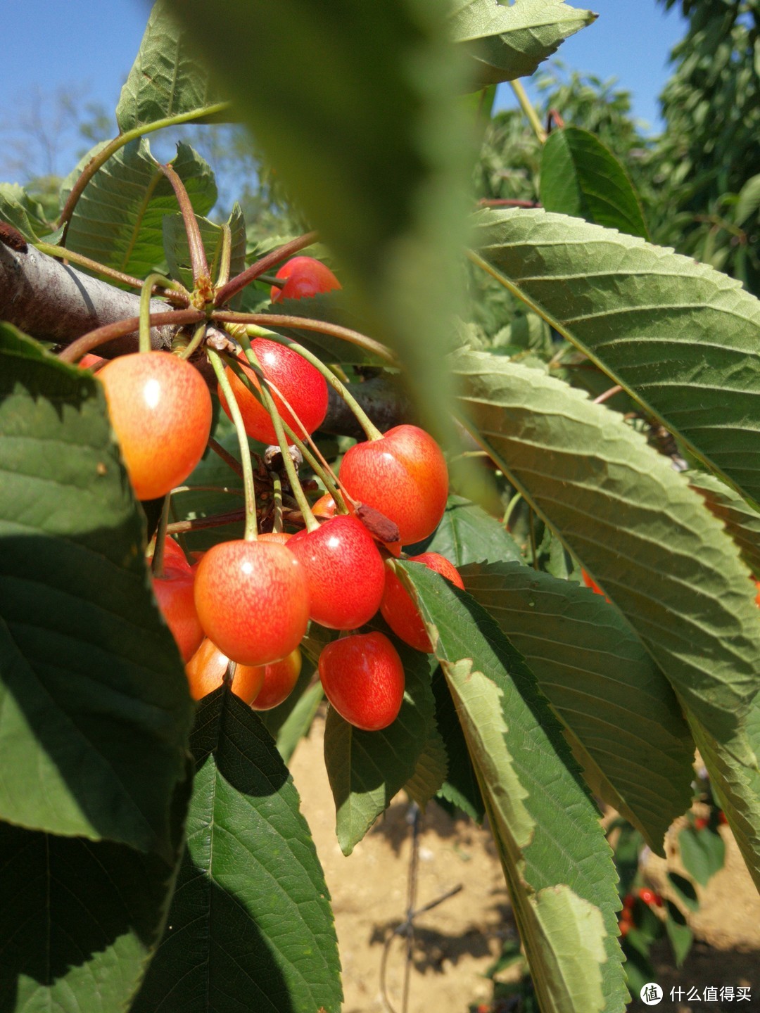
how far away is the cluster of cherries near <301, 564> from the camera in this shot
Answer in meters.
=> 0.164 meters.
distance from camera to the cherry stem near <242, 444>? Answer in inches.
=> 6.6 inches.
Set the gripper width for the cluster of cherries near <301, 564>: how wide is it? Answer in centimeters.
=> 5.4 centimeters.
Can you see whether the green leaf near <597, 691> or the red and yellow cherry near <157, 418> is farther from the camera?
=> The green leaf.
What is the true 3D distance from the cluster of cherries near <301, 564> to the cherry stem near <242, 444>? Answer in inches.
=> 0.9 inches.
